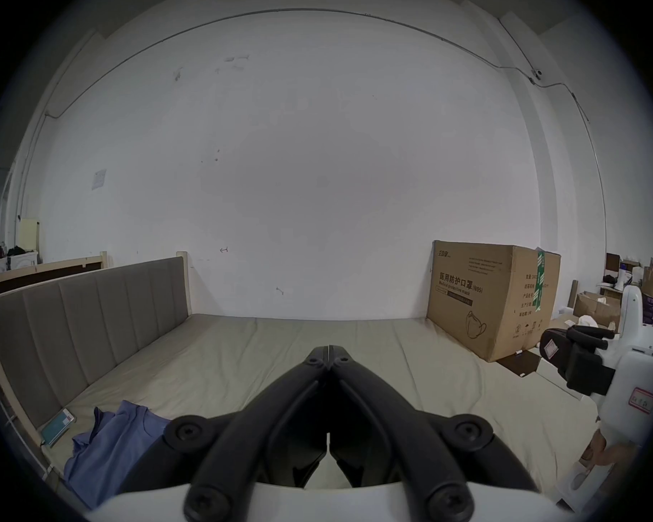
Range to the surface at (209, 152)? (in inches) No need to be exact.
39
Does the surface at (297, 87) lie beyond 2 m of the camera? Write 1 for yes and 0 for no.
0
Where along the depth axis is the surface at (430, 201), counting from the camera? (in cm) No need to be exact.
113
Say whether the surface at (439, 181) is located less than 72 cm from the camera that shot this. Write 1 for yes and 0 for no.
0
